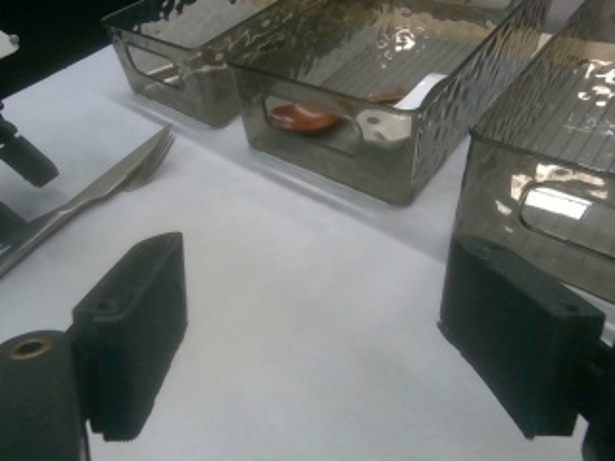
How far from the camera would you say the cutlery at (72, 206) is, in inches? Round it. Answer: Approx. 13 in
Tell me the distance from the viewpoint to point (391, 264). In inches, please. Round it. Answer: Approx. 10 in
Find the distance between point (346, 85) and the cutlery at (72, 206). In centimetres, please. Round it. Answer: Approx. 27 cm
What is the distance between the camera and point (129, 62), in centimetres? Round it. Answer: Approx. 40 cm
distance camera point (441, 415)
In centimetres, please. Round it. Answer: Approx. 20 cm
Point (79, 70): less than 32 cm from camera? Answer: No
